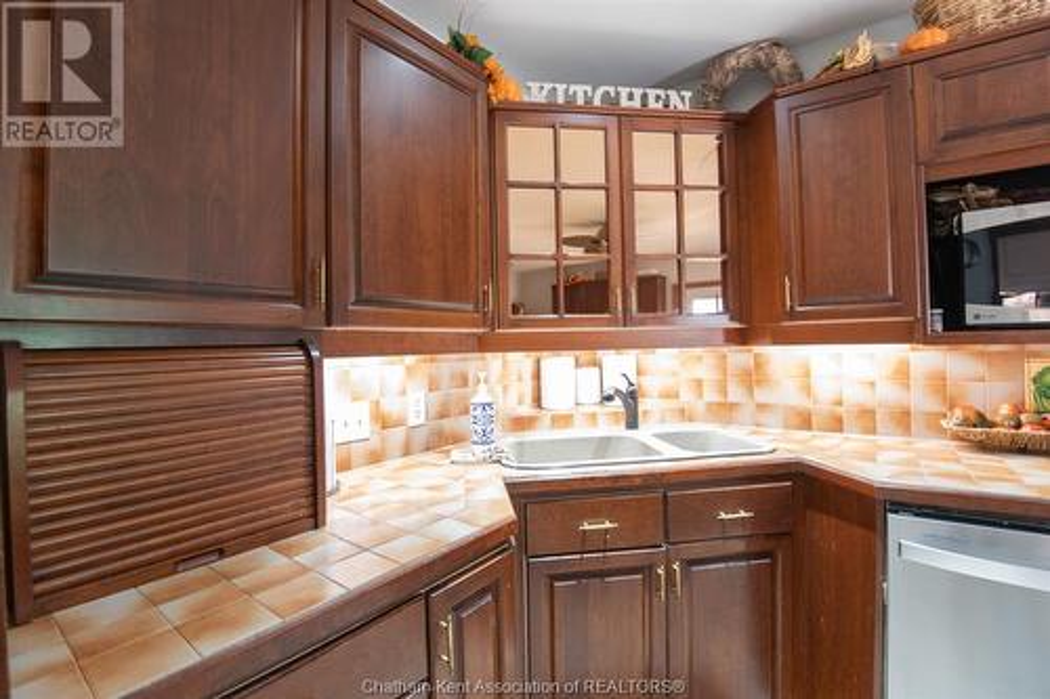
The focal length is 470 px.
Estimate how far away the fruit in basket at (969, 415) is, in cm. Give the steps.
Edges: (947, 418), (991, 422)
Real size ≈ 14.6 cm
Size in pixels = √((991 - 947)² + (422 - 418)²) = 44 px
Depth = focal length · real size / size in pixels = 470 · 14.6 / 44 = 156.0 cm
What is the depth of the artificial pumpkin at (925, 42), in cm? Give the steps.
Edges: (900, 46), (948, 32)
Real size ≈ 15.3 cm
Size in pixels = √((948 - 900)² + (46 - 32)²) = 50 px
Depth = focal length · real size / size in pixels = 470 · 15.3 / 50 = 143.8 cm
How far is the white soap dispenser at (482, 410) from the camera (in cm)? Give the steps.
Edges: (481, 371), (484, 459)
Real size ≈ 29.8 cm
Size in pixels = √((484 - 481)² + (459 - 371)²) = 88 px
Depth = focal length · real size / size in pixels = 470 · 29.8 / 88 = 159.2 cm
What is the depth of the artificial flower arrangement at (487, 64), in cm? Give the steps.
Edges: (452, 28), (512, 101)
Real size ≈ 30.5 cm
Size in pixels = √((512 - 452)² + (101 - 28)²) = 94 px
Depth = focal length · real size / size in pixels = 470 · 30.5 / 94 = 152.5 cm
